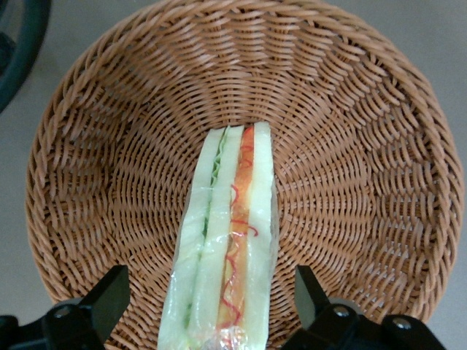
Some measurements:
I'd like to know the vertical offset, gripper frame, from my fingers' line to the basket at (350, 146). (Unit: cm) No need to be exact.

7 cm up

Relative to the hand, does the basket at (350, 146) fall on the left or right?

right

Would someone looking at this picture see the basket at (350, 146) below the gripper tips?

no

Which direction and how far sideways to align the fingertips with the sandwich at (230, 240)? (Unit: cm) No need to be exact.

1 cm right

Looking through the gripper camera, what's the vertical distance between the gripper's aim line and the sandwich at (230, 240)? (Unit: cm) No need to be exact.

2 cm up

